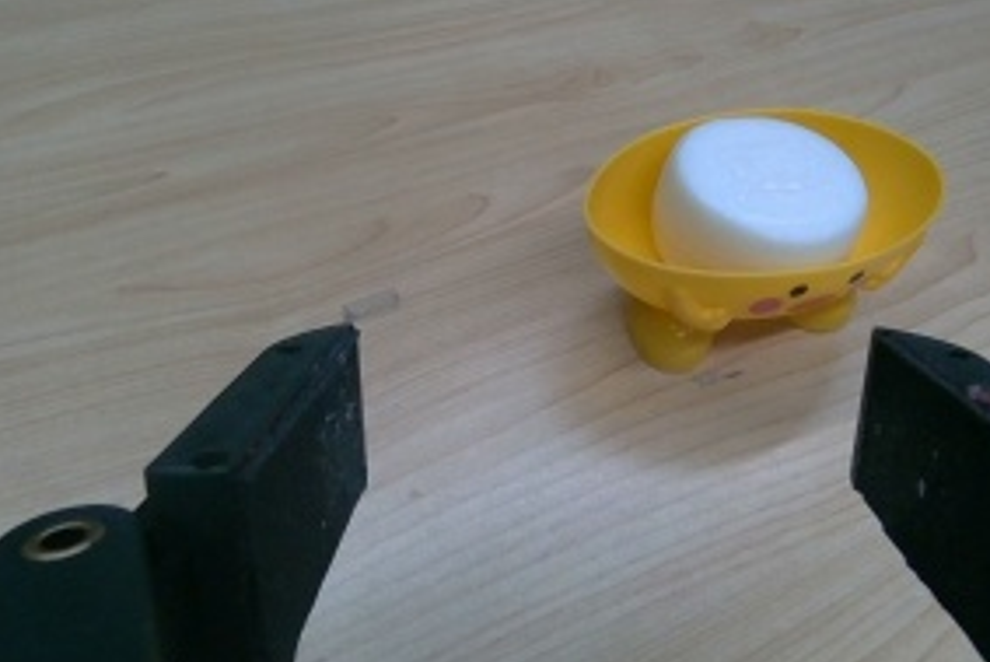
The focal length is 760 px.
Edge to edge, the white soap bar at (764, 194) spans 2.6 inches.
